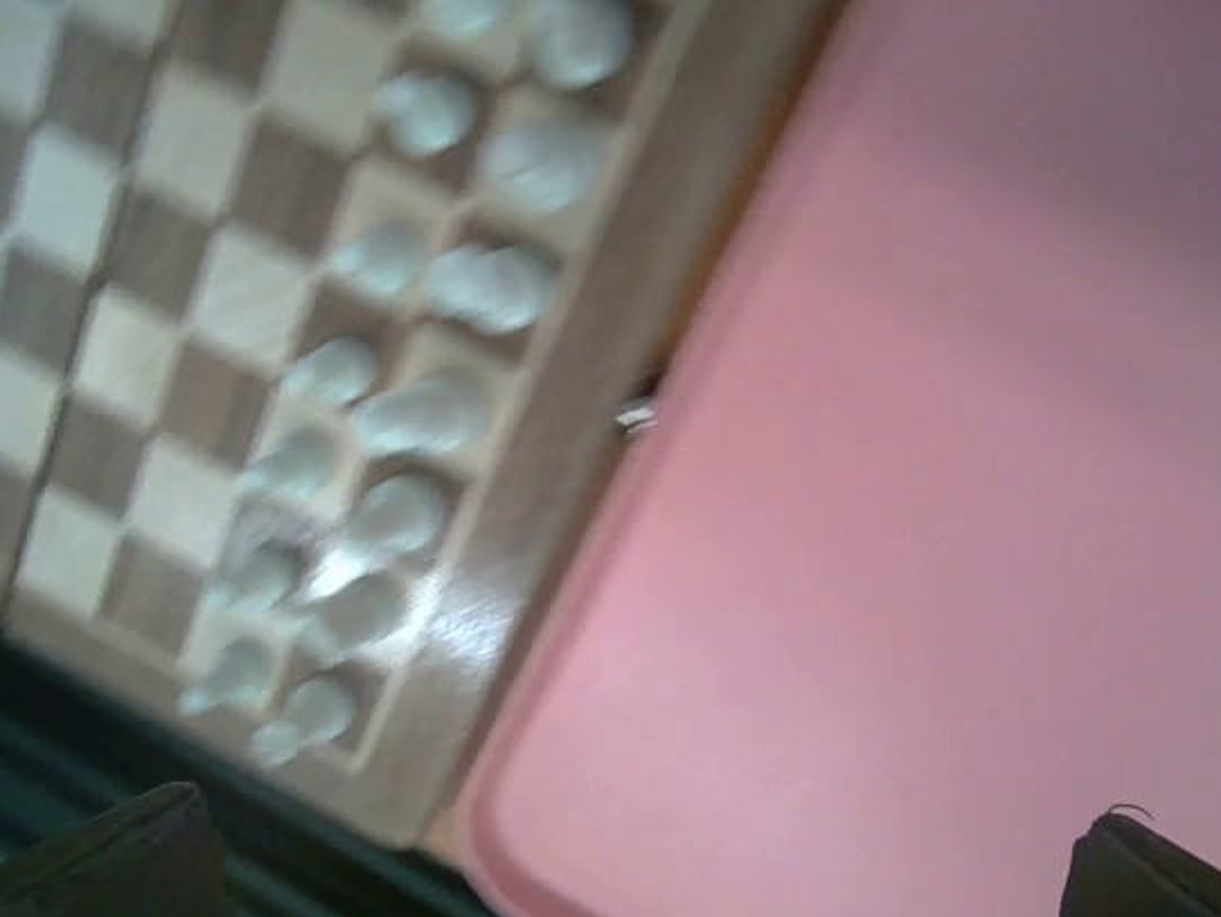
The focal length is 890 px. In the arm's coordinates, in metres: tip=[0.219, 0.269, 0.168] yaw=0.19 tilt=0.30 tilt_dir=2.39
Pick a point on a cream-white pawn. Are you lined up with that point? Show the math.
Cream-white pawn: at (242, 670)
Where the gripper would land: (756, 550)
Offset right in the image ≈ -0.140 m
Offset up in the image ≈ -0.034 m
Image right, in the arm's axes = (cos(yaw), sin(yaw)) = (cos(0.19), sin(0.19)) = (0.982, 0.189)
Image up, in the arm's axes = (-sin(yaw), cos(yaw)) = (-0.189, 0.982)
Move = offset right × image right + offset up × image up = -0.140 × (0.982, 0.189) + (-0.034) × (-0.189, 0.982) = (-0.131, -0.060) m
New position = tip + move = (0.219, 0.269) + (-0.131, -0.060) = (0.088, 0.209) m
Distance to move = √((-0.131)² + (-0.060)²) = 0.144 m
Lined up (within 0.02 m)? 0.144 ≥ 0.02, so no
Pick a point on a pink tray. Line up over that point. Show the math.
Pink tray: at (972, 557)
Where the gripper would land: (756, 550)
Offset right in the image ≈ 0.057 m
Offset up in the image ≈ 0.001 m
Image right, in the arm's axes = (cos(yaw), sin(yaw)) = (cos(0.19), sin(0.19)) = (0.982, 0.189)
Image up, in the arm's axes = (-sin(yaw), cos(yaw)) = (-0.189, 0.982)
Move = offset right × image right + offset up × image up = 0.057 × (0.982, 0.189) + 0.001 × (-0.189, 0.982) = (0.056, 0.012) m
New position = tip + move = (0.219, 0.269) + (0.056, 0.012) = (0.275, 0.281) m
Distance to move = √(0.056² + 0.012²) = 0.057 m
Already lined up (within 0.02 m)? 0.057 ≥ 0.02, so no
